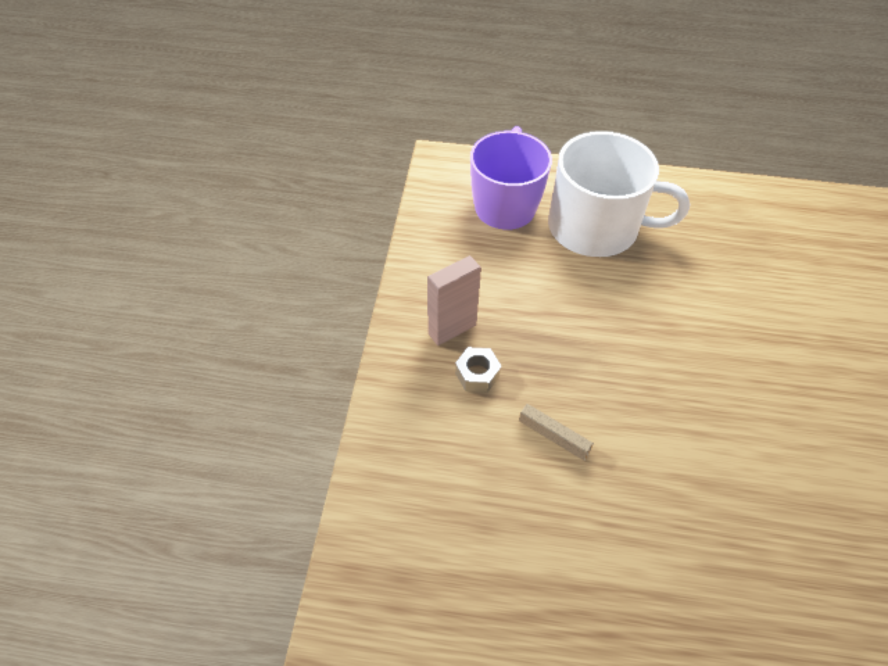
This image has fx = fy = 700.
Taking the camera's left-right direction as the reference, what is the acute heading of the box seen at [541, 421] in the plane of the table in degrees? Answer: 35 degrees
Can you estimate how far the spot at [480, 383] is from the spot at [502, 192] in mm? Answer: 185 millimetres
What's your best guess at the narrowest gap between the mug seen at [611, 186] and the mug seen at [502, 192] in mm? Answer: 6 millimetres
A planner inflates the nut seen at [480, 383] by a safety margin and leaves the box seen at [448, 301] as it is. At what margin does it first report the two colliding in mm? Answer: 24 millimetres
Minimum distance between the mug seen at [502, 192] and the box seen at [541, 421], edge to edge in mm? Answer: 199 millimetres
